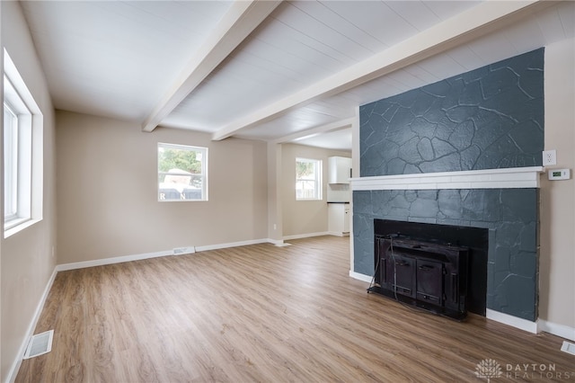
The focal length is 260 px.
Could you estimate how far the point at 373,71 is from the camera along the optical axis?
2.54 m

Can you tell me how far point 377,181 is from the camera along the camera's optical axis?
3625 mm

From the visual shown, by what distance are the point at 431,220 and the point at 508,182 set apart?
827 millimetres

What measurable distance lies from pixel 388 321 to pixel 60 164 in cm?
522

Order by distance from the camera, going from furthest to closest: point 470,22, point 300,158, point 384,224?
point 300,158 > point 384,224 > point 470,22

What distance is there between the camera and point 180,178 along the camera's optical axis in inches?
219

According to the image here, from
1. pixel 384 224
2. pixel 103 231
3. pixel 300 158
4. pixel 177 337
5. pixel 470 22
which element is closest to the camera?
pixel 470 22

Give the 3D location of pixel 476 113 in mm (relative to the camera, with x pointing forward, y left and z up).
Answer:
(2766, -1982, 815)

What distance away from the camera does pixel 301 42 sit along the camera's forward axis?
232cm

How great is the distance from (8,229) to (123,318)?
124cm

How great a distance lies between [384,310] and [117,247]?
451cm

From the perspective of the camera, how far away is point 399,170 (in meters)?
3.45

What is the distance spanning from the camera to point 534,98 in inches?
95.2

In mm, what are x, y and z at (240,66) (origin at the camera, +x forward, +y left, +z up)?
(2764, 494, 1303)

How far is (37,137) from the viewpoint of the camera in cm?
281

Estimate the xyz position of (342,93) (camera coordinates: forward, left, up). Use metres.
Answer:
(3.41, -0.71, 1.27)

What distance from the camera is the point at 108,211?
4648 millimetres

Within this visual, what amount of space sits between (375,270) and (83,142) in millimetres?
5085

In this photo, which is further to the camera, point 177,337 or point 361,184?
point 361,184

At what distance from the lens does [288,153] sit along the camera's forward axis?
7117 millimetres

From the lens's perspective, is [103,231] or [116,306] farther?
[103,231]

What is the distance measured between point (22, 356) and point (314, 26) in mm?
3348
